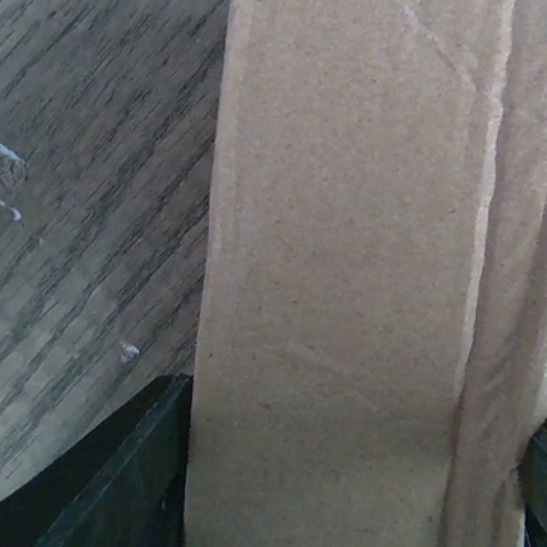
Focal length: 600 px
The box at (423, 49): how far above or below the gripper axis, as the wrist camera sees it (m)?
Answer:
up by 0.056 m
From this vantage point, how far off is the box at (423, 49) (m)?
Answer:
roughly 0.074 m
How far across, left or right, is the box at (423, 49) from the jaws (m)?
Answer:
right by 0.010 m
